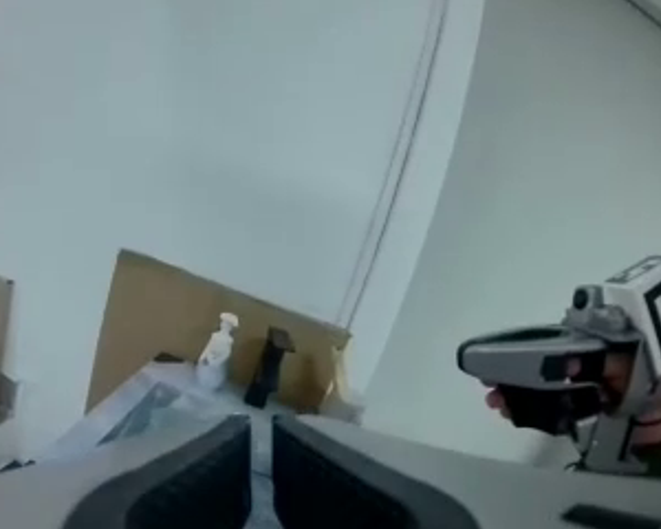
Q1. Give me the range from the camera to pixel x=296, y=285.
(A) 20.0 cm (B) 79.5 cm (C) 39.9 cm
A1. B

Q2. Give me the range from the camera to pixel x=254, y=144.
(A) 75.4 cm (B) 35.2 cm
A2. A

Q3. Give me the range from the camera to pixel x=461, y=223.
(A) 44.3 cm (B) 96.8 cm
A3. B

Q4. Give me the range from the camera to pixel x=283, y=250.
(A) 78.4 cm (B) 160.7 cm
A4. A

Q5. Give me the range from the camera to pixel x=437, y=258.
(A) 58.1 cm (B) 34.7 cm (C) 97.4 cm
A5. C

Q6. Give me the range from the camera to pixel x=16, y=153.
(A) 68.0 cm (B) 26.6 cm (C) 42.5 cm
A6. A

